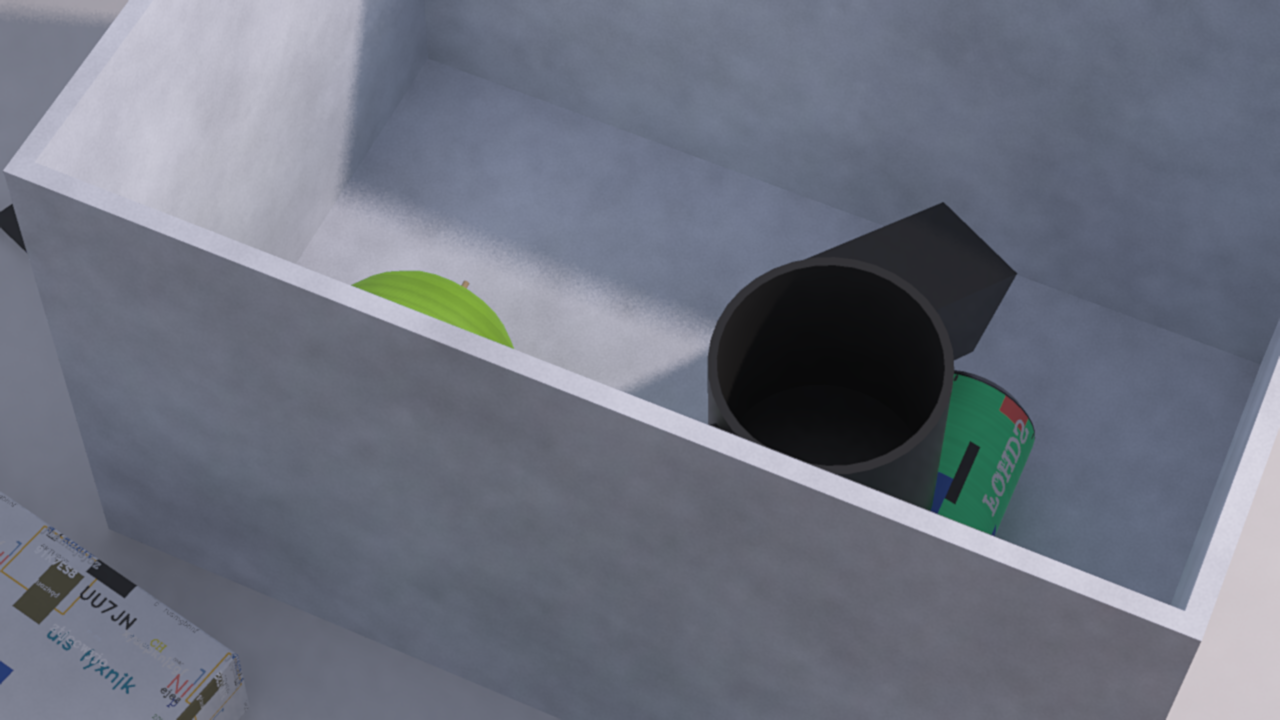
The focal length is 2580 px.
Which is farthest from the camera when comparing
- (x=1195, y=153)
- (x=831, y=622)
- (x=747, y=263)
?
(x=747, y=263)

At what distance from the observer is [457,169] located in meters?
1.061

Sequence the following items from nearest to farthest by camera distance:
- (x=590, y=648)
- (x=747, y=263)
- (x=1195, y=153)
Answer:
1. (x=590, y=648)
2. (x=1195, y=153)
3. (x=747, y=263)

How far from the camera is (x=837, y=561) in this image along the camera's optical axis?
75.7 centimetres

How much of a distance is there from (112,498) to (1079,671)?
0.378 m

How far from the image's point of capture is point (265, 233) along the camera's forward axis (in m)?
0.990

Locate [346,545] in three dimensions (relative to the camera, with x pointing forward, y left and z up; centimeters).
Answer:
(89.1, 10.1, -6.4)

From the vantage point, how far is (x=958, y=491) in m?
0.924

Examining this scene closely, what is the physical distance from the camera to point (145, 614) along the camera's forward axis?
0.901m

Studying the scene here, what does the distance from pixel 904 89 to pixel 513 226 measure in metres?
0.173

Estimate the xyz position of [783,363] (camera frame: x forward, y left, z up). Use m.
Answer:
(0.900, -0.050, -0.001)

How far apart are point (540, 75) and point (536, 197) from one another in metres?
0.054

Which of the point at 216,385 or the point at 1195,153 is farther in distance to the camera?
the point at 1195,153

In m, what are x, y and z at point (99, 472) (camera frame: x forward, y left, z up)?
(0.931, 0.195, -0.041)

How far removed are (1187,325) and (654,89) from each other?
0.232 m

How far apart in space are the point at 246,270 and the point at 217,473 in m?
0.140

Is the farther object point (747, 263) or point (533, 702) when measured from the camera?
point (747, 263)

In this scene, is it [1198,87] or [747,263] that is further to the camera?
[747,263]

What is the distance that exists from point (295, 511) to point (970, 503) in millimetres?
240

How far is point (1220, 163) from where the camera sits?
0.937 meters

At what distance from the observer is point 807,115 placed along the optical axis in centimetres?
101.6

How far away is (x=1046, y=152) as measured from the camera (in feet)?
3.192

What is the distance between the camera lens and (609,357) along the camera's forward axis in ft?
3.322
